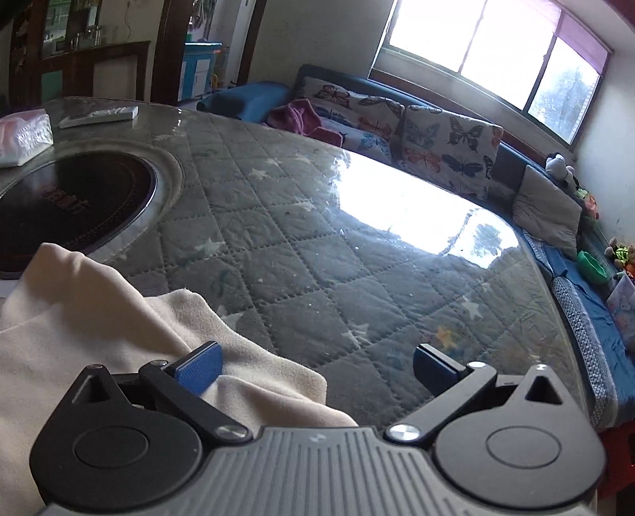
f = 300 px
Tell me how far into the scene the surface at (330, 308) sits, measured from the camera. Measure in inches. Its depth is about 8.1 in.
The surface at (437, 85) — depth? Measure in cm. Roughly 188.7 cm.
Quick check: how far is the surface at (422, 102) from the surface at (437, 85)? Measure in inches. My estimate is 27.3 in.
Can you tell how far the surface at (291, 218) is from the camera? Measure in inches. Depth: 10.7 in.
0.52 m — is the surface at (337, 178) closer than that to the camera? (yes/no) yes
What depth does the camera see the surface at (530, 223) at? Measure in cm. Its depth is about 146.7 cm.
